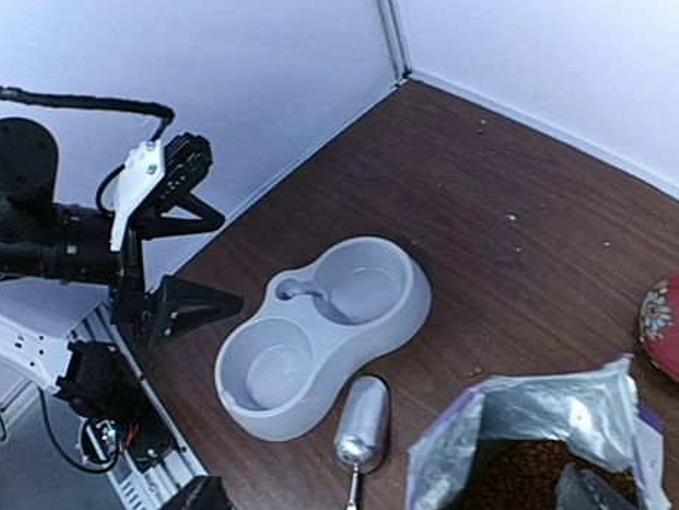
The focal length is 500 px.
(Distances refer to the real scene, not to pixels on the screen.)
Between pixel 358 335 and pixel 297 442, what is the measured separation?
15.0 centimetres

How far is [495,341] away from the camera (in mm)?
566

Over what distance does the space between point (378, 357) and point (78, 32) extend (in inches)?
22.61

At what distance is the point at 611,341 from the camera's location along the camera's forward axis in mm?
518

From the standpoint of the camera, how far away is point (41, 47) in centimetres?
52.5

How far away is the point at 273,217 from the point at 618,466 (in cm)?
64.4

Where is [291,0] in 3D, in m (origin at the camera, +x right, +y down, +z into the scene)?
(-0.085, -0.410, 0.730)

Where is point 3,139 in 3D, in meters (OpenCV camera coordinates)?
(-0.203, -0.066, 0.246)

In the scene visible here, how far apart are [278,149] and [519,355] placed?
535 millimetres

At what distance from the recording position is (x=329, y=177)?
812 millimetres

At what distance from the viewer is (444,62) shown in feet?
2.79

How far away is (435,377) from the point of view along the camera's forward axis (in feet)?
1.85

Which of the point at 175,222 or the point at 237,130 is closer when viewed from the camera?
the point at 175,222

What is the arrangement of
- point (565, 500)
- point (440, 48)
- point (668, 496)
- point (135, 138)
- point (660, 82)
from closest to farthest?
point (565, 500)
point (668, 496)
point (660, 82)
point (135, 138)
point (440, 48)

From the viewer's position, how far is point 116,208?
332 millimetres

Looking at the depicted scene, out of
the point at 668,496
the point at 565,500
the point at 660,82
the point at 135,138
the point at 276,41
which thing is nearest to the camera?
the point at 565,500

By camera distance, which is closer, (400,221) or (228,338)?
(228,338)

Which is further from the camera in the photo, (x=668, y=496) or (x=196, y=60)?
(x=196, y=60)

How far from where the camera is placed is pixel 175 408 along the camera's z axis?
636mm

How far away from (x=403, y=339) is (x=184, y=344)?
321 millimetres

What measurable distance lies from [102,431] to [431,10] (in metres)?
0.86

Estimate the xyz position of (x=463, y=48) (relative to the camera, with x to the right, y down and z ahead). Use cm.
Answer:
(21.1, -35.8, 79.1)

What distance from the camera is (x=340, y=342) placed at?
0.57 m
